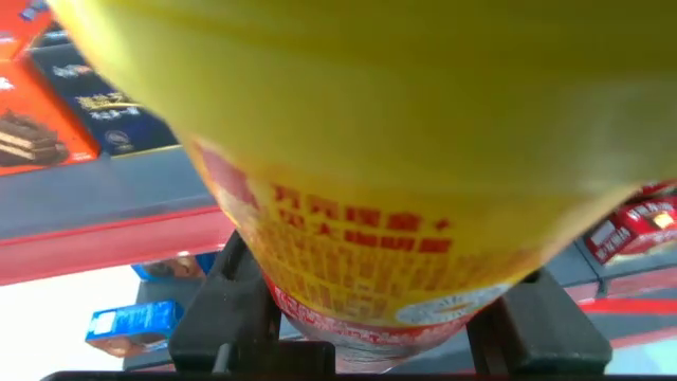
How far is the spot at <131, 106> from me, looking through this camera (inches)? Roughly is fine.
11 inches
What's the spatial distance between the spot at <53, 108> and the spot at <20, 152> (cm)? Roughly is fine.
6 centimeters
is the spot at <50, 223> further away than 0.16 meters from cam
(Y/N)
Y
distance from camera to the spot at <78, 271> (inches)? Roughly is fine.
11 inches
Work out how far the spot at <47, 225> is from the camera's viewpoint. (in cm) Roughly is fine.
27 centimeters
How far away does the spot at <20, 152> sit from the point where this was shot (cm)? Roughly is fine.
29 centimeters
